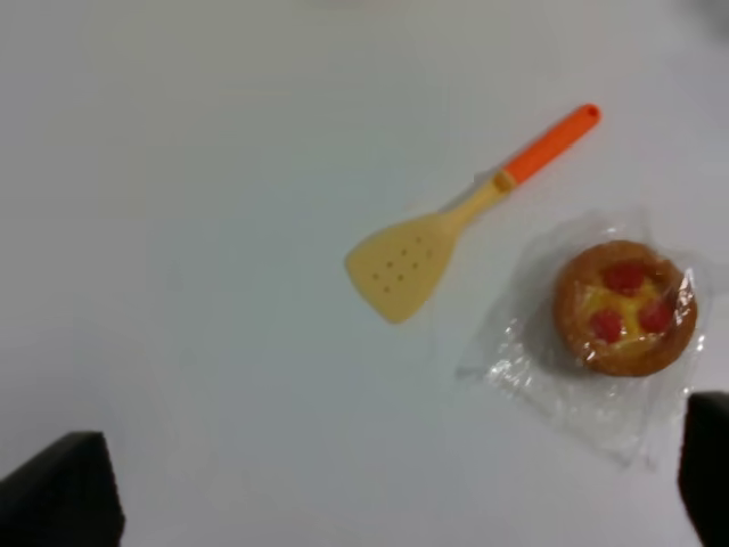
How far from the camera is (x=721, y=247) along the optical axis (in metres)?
0.41

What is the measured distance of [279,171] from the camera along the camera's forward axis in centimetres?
42.9

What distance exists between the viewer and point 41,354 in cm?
39.9

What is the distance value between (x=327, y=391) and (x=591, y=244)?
0.588 feet

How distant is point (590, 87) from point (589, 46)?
2.9cm

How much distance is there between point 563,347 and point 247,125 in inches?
9.22

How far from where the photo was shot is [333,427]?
390 millimetres

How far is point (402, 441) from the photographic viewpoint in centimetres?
38.9

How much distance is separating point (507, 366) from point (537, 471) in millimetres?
59

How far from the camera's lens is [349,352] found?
1.316ft

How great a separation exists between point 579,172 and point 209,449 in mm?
273

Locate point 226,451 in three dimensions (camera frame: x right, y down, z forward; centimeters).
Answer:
(-7.6, 10.2, 38.7)

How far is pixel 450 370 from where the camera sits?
0.40 meters

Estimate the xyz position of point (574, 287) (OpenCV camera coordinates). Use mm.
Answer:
(114, 10, 375)

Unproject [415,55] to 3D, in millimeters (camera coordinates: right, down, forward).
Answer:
(33, -137, 448)

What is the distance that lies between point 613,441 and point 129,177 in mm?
323

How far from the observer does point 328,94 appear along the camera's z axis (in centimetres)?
44.2

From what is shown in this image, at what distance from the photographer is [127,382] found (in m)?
0.40
